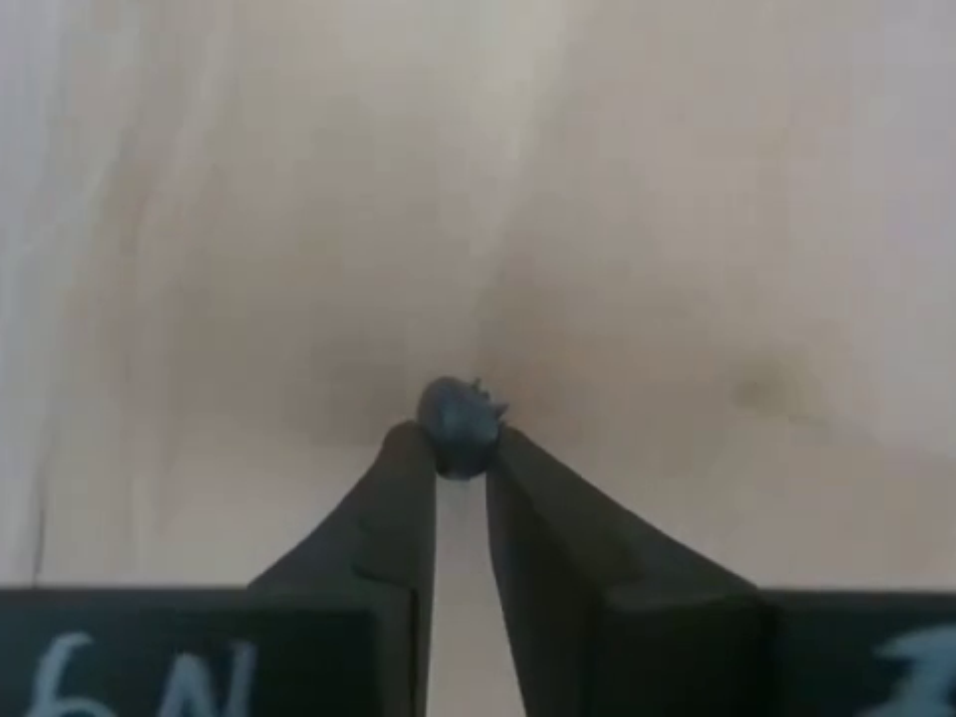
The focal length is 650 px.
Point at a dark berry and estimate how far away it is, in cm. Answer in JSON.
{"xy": [463, 421], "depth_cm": 10.9}
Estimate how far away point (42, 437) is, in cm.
11.7
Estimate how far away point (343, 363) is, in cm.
11.5
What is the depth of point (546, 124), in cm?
10.6
